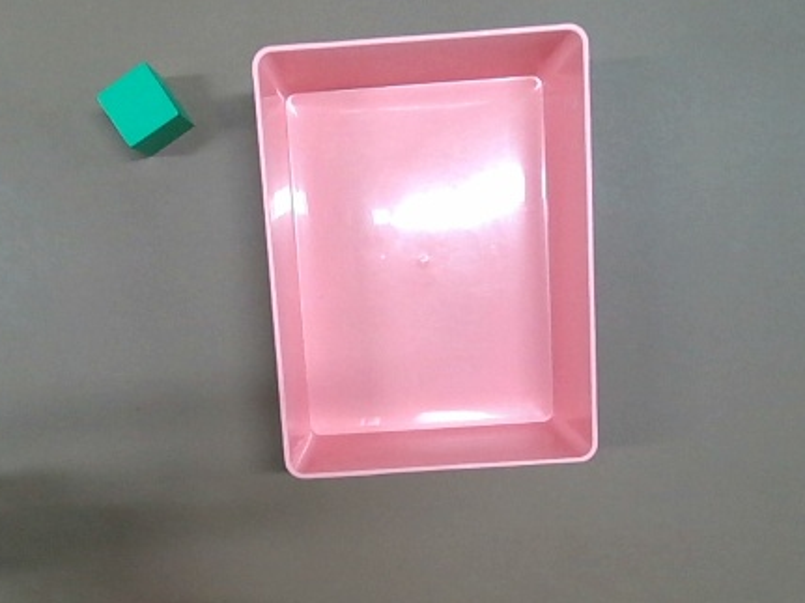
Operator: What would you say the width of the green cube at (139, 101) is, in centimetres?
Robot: 5.1
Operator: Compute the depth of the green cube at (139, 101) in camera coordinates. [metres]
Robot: 0.566
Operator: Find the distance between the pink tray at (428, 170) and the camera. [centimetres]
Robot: 61.5
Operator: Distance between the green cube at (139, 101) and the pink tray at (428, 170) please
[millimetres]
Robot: 240
